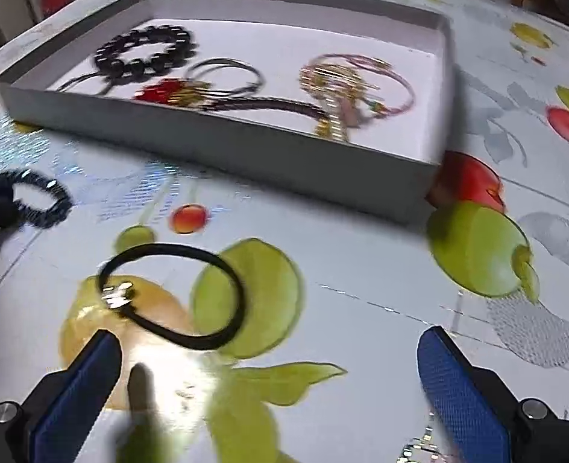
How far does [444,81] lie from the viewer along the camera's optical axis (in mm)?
184

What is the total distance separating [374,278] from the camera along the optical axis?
14.0 cm

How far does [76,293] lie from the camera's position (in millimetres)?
135

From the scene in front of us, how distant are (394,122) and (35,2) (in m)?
2.83

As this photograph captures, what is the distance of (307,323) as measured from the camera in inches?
5.09

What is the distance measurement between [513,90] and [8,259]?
1.160 feet

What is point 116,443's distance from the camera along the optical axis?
9.9cm

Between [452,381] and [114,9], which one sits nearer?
[452,381]

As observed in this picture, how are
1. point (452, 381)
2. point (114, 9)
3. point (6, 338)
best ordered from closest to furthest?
point (452, 381) < point (6, 338) < point (114, 9)

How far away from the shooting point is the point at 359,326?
5.04 inches

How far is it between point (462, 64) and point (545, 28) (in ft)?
0.90

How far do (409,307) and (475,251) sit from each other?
0.04 metres

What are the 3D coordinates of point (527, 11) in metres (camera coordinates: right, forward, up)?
(0.364, 0.389, 0.322)

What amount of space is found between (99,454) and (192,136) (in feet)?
0.44

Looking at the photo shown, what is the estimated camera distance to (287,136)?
13.9 cm

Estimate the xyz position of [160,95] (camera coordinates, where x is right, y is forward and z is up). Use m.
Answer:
(-0.073, 0.202, 0.081)

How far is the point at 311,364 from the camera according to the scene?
4.71 inches

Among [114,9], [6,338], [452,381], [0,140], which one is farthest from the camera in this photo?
[114,9]

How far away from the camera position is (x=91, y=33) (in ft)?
0.89

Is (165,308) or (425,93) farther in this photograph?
(425,93)

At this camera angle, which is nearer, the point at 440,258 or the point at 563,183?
the point at 440,258

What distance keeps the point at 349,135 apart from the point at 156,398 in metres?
0.15

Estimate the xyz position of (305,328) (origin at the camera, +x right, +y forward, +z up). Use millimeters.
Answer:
(8, 128, -34)
